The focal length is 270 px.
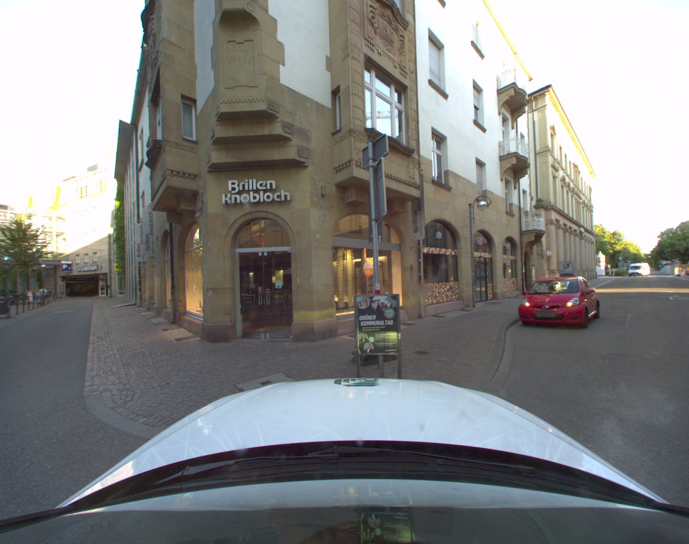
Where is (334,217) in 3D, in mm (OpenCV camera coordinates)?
(-244, -1424, 7191)

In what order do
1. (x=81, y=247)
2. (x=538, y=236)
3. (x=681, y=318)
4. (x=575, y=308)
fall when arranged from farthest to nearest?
(x=81, y=247)
(x=538, y=236)
(x=681, y=318)
(x=575, y=308)

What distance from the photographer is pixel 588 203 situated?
38.7 meters

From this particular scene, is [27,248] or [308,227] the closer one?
[308,227]

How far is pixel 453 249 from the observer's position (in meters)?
12.1

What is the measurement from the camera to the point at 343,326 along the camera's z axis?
7.22m

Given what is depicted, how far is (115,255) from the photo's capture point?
1143 inches

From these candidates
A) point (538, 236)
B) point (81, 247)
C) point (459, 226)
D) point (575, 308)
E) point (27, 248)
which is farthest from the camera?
point (81, 247)

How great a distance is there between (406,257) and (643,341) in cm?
592

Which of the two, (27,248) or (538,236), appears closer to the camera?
(538,236)

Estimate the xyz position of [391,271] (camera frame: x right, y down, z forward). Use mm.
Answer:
(1696, -33, 9682)

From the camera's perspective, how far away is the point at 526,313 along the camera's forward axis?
26.1 feet

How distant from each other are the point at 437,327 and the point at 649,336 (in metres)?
4.55

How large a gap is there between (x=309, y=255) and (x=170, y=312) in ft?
21.5

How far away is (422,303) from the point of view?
9453 mm

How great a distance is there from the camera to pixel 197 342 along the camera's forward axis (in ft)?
22.6

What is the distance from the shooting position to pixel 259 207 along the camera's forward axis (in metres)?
6.78

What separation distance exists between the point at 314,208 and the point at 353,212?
4.37ft

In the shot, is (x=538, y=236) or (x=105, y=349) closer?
(x=105, y=349)

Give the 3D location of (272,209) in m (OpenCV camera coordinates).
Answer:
(-1.74, -1.52, 6.76)

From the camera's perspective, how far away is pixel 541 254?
23.1m

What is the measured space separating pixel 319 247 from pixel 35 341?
897 cm

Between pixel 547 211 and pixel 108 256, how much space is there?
163 ft
